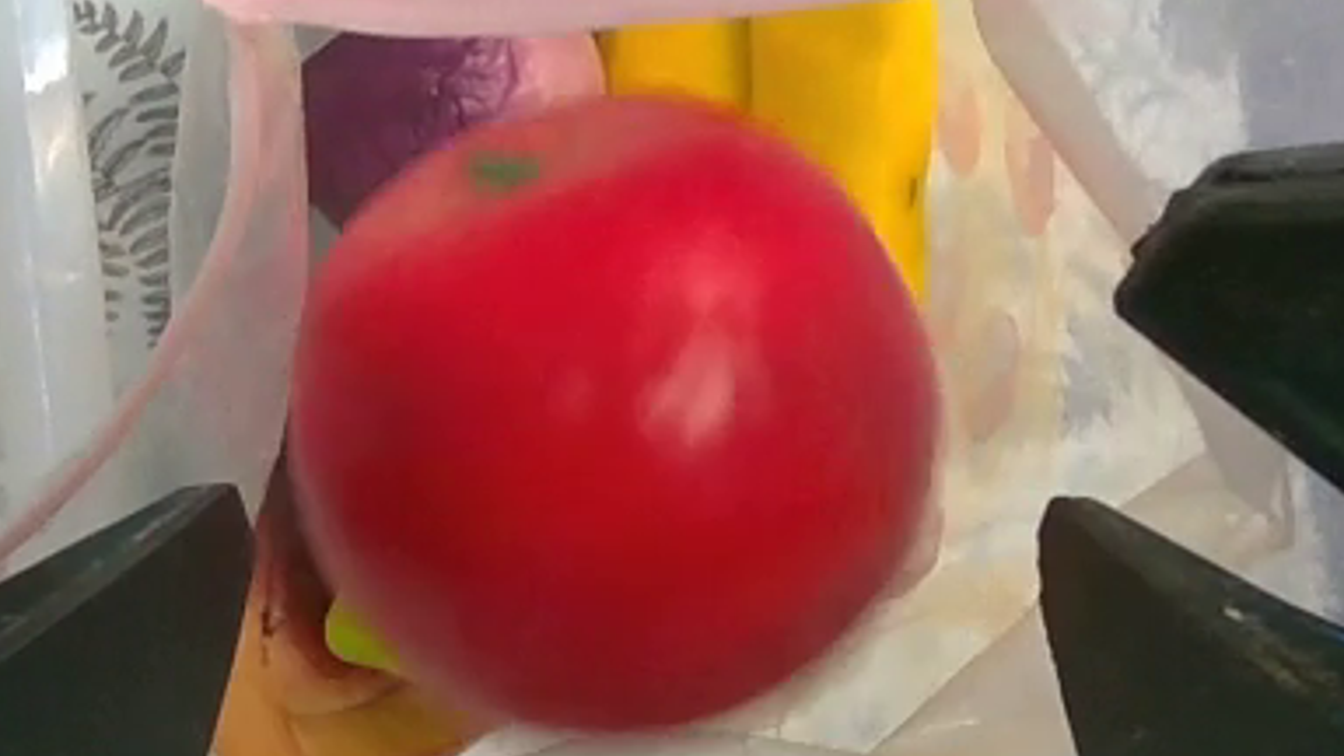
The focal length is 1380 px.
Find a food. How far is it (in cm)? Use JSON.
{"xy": [614, 414], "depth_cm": 15.7}
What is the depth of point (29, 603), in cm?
10.6
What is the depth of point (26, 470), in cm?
21.1
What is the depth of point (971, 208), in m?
0.47
